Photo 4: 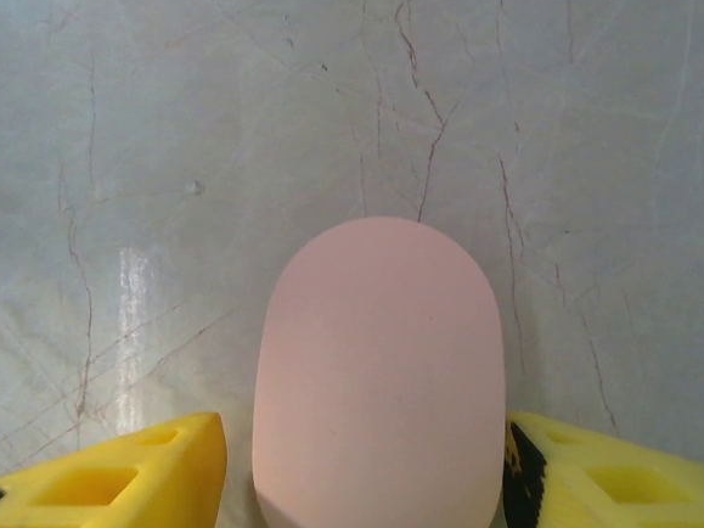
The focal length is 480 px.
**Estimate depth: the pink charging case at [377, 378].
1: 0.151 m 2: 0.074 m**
2

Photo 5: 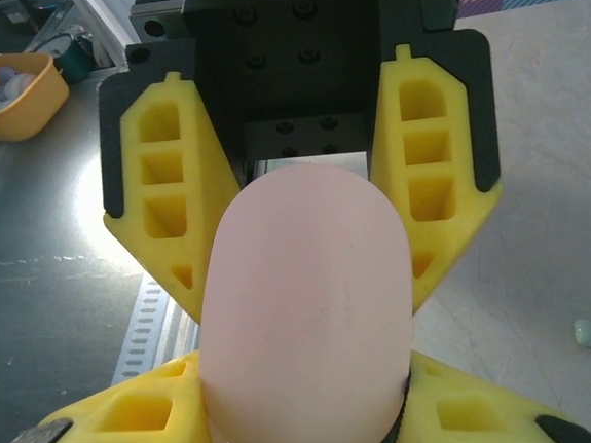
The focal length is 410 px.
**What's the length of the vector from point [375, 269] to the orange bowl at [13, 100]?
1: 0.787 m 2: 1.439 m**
1

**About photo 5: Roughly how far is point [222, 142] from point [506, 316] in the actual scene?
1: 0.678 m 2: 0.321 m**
2

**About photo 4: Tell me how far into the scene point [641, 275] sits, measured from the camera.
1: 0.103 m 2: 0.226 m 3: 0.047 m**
1

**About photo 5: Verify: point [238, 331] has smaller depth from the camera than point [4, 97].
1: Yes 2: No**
1

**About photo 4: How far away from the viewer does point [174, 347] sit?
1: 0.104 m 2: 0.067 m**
1

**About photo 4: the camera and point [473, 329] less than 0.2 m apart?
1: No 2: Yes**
2

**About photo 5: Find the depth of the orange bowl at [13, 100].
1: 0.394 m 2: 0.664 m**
2

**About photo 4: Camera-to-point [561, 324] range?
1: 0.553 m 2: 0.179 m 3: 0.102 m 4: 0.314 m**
3

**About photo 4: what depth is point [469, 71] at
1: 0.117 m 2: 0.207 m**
1

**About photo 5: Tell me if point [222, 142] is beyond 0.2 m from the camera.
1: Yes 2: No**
2

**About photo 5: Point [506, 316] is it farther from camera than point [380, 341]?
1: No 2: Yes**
2

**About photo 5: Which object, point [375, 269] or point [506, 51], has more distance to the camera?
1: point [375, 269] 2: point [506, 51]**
2

